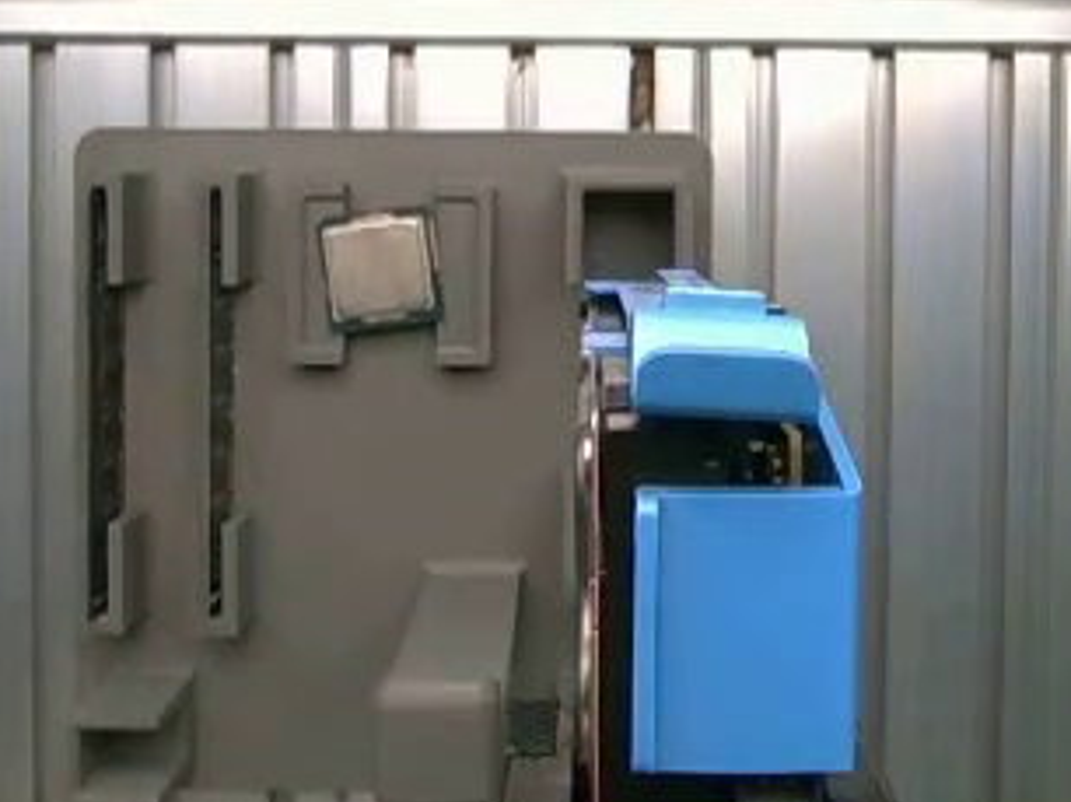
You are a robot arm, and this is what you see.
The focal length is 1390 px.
Q: To get the small silver chip @ (376, 267) sliding away from the blue plastic carrier @ (743, 579), which side of it do I hit, right or left, camera view?
A: Right
Q: If the robot visits the small silver chip @ (376, 267) first and then the blue plastic carrier @ (743, 579), which way does it travel between them, left or right?
A: Right
Q: Which way, left or right, should you tell someone standing in front of the camera and facing it to turn so the grey fixture plate @ (281, 530) is straight ahead?
A: Right
Q: With the camera held level facing south, which way from centre lies the grey fixture plate @ (281, 530), west or east?
A: East
